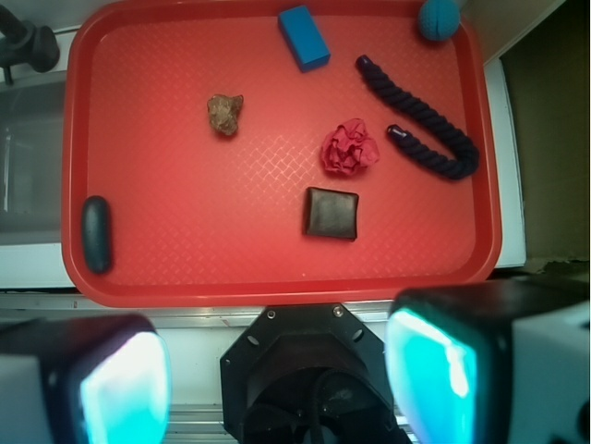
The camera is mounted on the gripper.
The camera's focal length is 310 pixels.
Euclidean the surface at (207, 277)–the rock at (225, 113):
14.6 centimeters
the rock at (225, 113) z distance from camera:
26.0 centimeters
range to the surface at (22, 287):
28.0 centimeters
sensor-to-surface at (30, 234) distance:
28.2 centimeters
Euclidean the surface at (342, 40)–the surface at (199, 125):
16.7 centimeters
